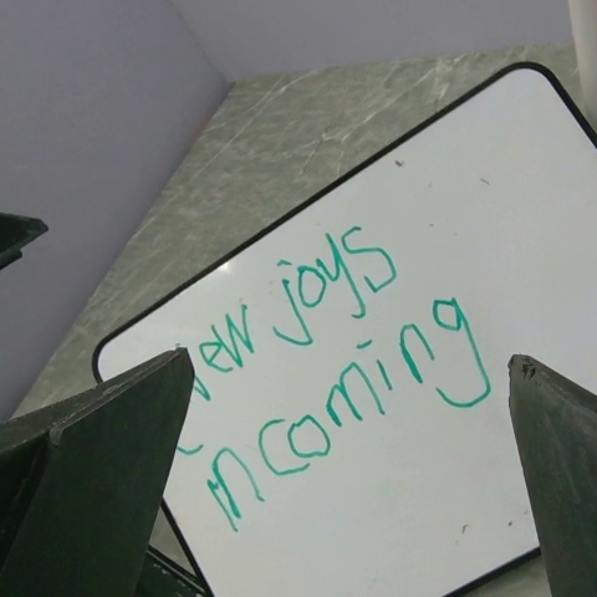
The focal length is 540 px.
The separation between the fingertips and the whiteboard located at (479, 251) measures 25.3 cm.
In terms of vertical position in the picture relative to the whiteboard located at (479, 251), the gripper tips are further down.
